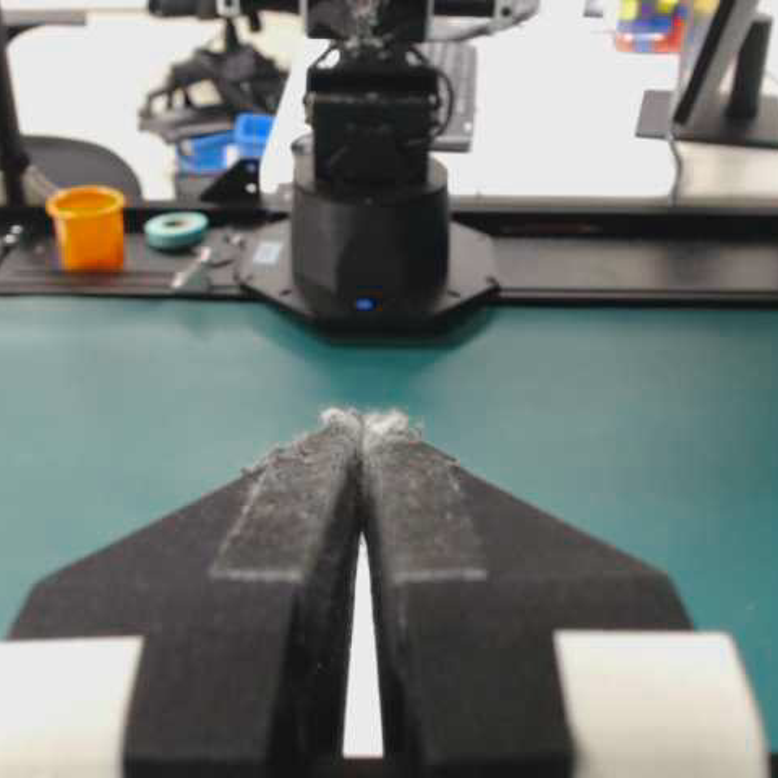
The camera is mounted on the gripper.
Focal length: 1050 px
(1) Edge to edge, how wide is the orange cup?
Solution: 5.3 cm.
